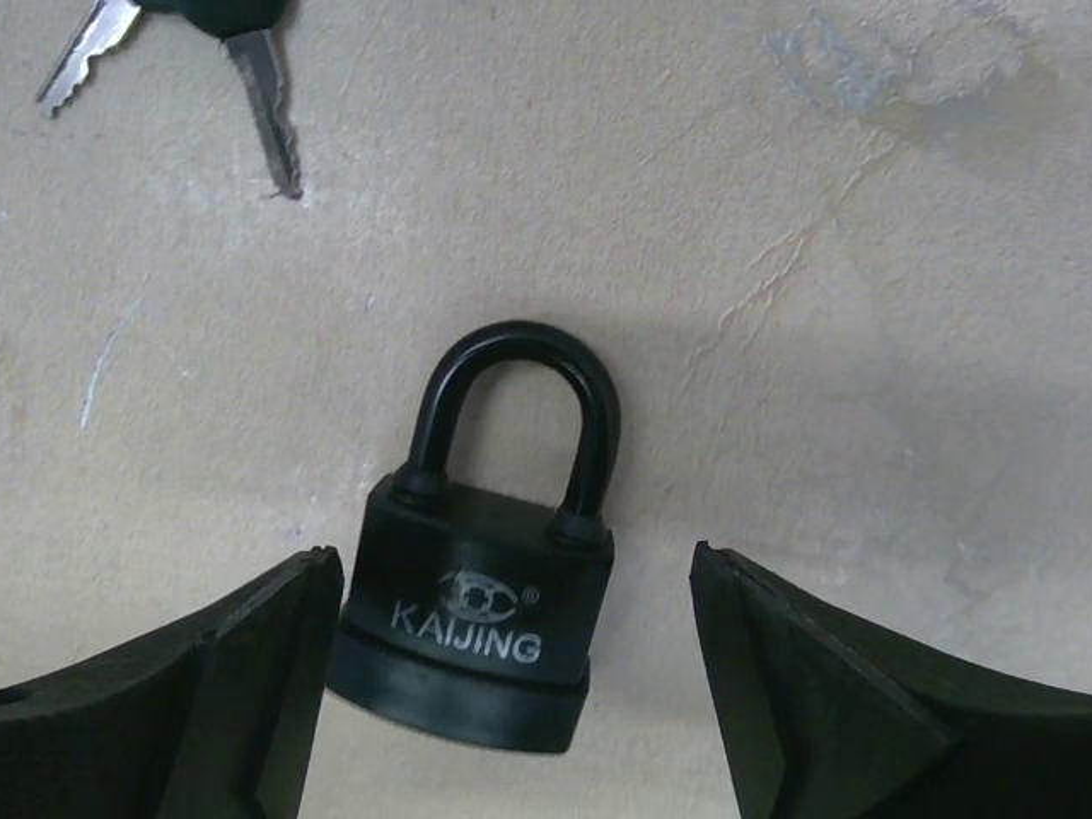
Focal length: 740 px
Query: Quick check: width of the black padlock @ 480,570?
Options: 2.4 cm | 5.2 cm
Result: 5.2 cm
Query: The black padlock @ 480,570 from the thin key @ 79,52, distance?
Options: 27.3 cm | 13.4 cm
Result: 13.4 cm
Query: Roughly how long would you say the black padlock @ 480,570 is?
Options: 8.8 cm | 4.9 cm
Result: 8.8 cm
